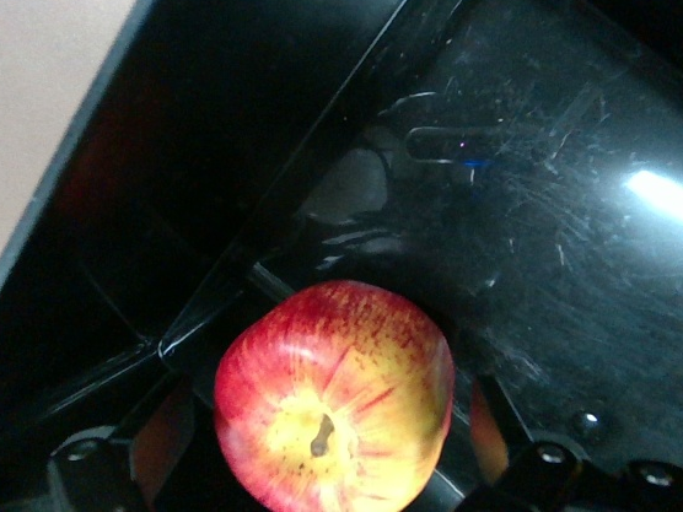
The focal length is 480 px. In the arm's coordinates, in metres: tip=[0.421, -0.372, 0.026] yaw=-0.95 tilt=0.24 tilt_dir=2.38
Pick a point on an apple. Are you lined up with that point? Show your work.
Apple: at (334, 388)
Going straight down, the gripper lands at: (331, 402)
Error right in the picture ≈ 0.013 m
Error up in the picture ≈ 0.025 m
Picture right, in the arm's axes = (cos(yaw), sin(yaw)) = (cos(-0.95), sin(-0.95)) = (0.582, -0.813)
Picture up, in the arm's axes = (-sin(yaw), cos(yaw)) = (0.813, 0.582)
Move = error right × picture right + error up × picture up = 0.013 × (0.582, -0.813) + 0.025 × (0.813, 0.582) = (0.028, 0.004) m
Goal = tip + move = (0.421, -0.372) + (0.028, 0.004) = (0.449, -0.368) m
Length of the move = √(0.028² + 0.004²) = 0.028 m
Lined up (within 0.02 m)? 0.028 ≥ 0.02, so no
